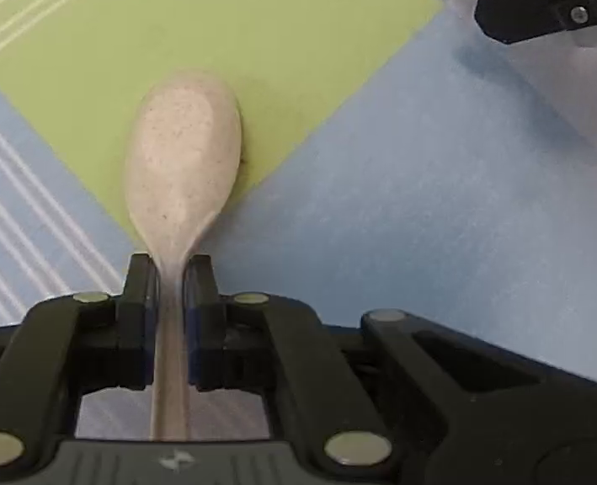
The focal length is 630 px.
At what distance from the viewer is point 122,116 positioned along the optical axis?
0.197 metres

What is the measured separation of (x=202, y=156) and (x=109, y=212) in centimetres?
4.7

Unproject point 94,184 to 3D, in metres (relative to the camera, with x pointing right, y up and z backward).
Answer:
(-0.064, 0.017, -0.190)

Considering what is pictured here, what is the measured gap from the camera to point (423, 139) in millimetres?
216

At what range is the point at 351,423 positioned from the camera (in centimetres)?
7.2

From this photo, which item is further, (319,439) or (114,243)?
(114,243)

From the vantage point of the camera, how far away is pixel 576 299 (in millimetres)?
212

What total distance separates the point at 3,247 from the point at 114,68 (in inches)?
2.80

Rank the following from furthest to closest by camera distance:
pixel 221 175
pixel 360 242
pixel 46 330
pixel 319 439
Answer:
pixel 360 242
pixel 221 175
pixel 46 330
pixel 319 439

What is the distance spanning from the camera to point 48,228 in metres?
0.184

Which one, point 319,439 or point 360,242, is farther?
point 360,242

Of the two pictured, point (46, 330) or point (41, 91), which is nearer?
point (46, 330)

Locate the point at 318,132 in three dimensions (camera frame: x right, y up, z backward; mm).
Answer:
(7, 36, -209)

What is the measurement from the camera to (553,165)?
0.732ft

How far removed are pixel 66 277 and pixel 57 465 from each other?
0.130 metres

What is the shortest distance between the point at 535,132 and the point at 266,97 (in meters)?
0.103

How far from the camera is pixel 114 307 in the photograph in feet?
0.356

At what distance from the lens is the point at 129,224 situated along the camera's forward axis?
189 millimetres

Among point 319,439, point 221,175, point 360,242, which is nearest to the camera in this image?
point 319,439

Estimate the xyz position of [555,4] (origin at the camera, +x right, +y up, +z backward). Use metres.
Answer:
(0.080, 0.066, -0.169)

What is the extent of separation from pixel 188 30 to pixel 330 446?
0.177 m

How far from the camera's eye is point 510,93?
227 mm
